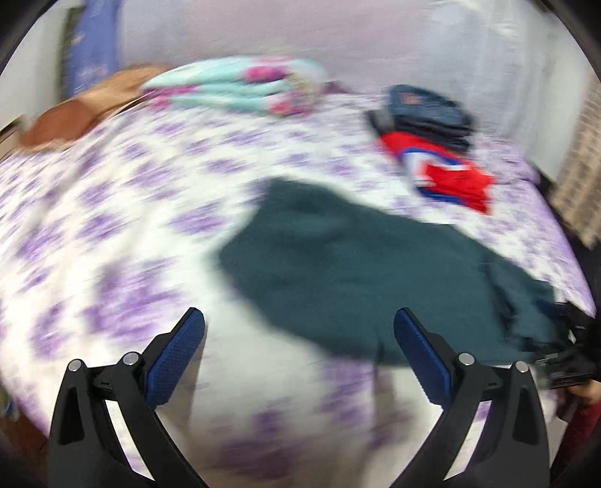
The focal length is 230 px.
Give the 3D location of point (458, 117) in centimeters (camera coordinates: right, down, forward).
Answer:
(37.2, -29.9, 37.3)

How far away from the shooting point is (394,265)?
182 millimetres

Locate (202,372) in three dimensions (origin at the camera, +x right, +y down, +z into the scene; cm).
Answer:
(-4.9, 6.5, 9.9)

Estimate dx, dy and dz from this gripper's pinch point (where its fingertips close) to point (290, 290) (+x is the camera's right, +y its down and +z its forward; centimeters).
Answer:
(-0.5, -0.6, 1.7)

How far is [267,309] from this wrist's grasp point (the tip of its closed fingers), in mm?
19

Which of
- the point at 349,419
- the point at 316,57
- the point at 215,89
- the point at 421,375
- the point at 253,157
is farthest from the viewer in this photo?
the point at 316,57

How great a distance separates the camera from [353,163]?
0.337 metres

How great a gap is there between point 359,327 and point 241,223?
0.120 m

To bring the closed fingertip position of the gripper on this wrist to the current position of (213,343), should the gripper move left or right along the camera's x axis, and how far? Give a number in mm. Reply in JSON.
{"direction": "left", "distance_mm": 46}

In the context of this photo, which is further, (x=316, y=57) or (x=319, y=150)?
(x=316, y=57)

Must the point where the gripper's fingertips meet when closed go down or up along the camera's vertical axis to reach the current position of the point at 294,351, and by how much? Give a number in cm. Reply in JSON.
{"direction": "down", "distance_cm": 2.4}

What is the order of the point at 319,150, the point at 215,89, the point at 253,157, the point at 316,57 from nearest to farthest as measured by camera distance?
1. the point at 253,157
2. the point at 319,150
3. the point at 215,89
4. the point at 316,57

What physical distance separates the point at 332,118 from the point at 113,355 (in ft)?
1.963

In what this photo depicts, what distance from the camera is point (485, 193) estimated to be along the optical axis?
0.335 meters

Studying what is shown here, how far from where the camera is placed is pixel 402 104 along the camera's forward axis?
40.0 centimetres

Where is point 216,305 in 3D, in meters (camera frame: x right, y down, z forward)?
(-0.049, 0.035, 0.130)

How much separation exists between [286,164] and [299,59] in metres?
0.638

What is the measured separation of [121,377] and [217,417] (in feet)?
0.194

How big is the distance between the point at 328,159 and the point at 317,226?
0.185 metres

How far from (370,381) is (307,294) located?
2.80 inches

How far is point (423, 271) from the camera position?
7.15 inches

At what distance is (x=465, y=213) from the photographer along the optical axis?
12.09 inches

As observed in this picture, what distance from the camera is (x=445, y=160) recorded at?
37.1 centimetres

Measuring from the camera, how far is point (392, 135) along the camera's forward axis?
41.7cm

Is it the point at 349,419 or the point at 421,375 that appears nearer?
the point at 421,375

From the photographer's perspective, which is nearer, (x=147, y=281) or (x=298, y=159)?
(x=147, y=281)

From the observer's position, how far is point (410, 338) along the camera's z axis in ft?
0.261
